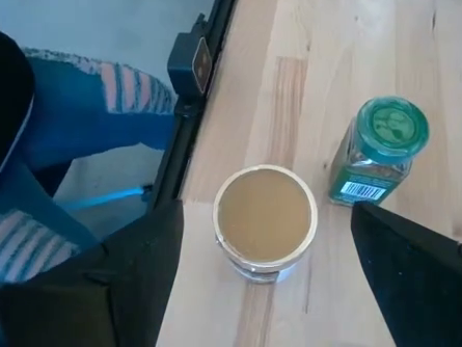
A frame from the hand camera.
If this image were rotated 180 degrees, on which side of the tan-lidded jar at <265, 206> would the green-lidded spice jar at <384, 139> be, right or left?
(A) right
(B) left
B
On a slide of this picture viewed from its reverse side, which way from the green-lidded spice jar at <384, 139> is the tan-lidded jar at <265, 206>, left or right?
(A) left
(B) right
B
